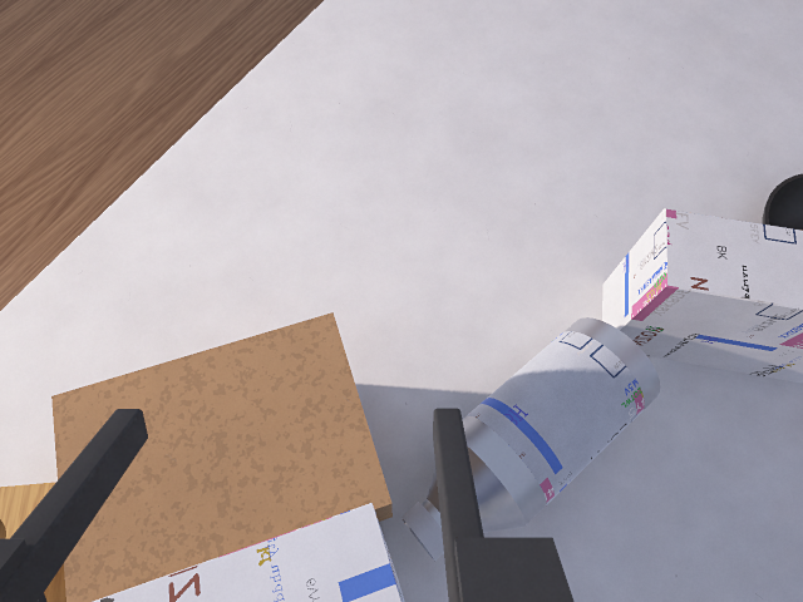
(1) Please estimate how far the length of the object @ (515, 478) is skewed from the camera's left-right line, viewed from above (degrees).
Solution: Around 40 degrees.
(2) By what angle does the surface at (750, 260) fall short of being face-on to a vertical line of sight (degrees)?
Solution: Around 0 degrees.
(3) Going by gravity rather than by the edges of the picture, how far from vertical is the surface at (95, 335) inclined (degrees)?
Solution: Around 90 degrees.
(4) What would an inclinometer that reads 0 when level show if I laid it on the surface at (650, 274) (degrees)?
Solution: Around 90 degrees.
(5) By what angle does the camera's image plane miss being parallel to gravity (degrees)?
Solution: Around 66 degrees.
